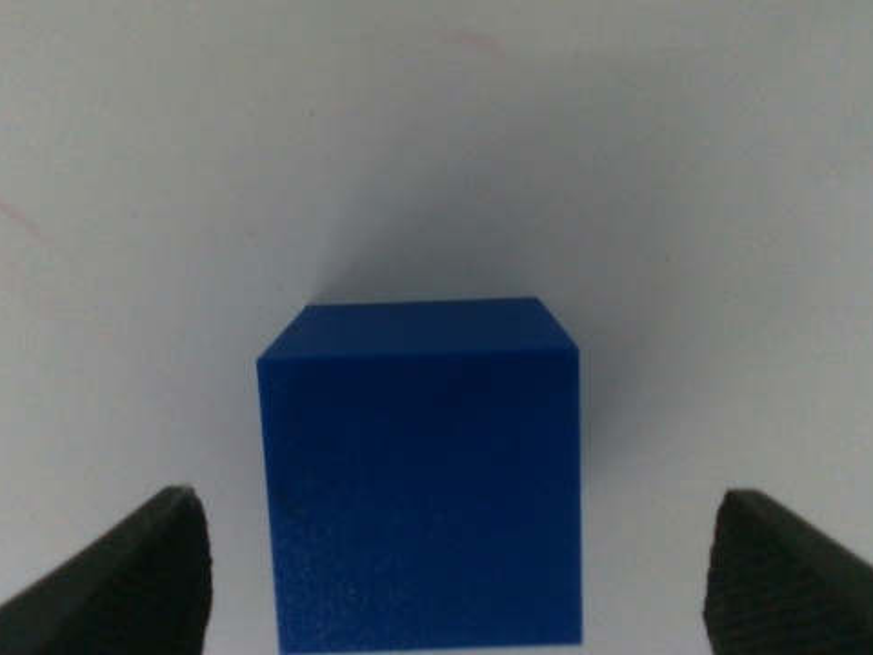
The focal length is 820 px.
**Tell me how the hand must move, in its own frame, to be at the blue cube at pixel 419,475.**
left 0.7 cm; up 0.1 cm; forward 1.7 cm

